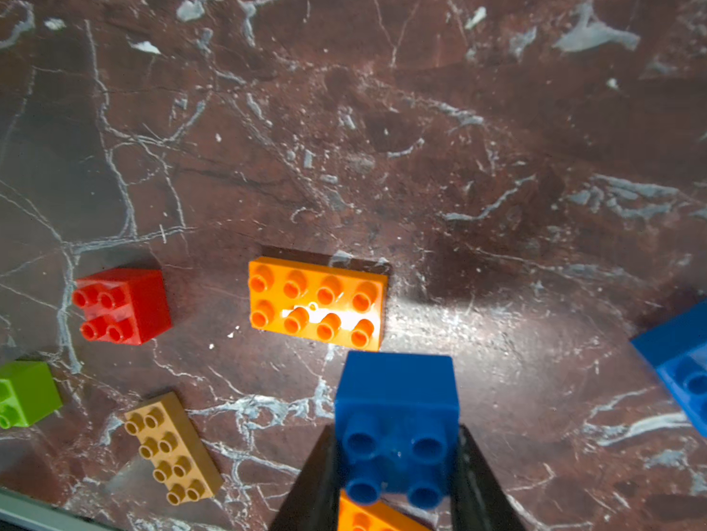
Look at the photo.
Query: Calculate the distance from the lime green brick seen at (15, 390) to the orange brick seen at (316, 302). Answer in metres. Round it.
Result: My estimate is 0.21 m.
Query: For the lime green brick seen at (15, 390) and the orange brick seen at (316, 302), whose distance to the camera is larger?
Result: The lime green brick is the farther one.
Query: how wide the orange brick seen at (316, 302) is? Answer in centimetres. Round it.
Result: Around 3 cm across.
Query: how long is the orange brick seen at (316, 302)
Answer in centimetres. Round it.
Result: 6 cm or so.
